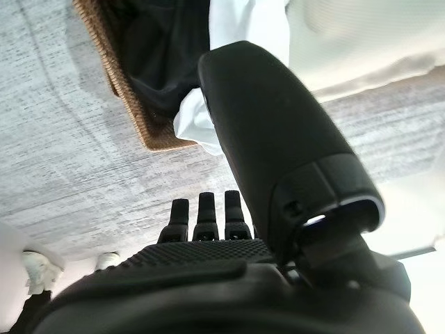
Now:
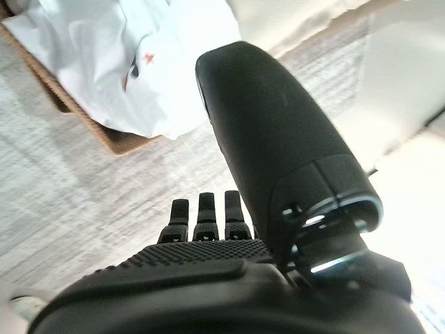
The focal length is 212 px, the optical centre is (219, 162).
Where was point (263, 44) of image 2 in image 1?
[341, 76]
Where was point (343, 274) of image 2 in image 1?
on the gripper
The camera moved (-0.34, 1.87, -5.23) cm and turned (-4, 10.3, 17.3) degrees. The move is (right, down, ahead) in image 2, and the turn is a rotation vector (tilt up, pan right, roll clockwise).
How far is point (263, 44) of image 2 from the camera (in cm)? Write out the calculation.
Match in image 1: (341, 76)
Lens distortion: small
Corrected for the turn = (341, 76) rotated by (4, -10.3, -17.3) degrees = (267, 39)
Parallax in y = 39 − 44 = -5 px, too small to triangulate
Depth ≈ 50.6 cm
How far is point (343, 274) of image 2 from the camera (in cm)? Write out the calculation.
Match in image 1: it moves with the camera, so can't triangulate
Depth ≈ 4.8 cm
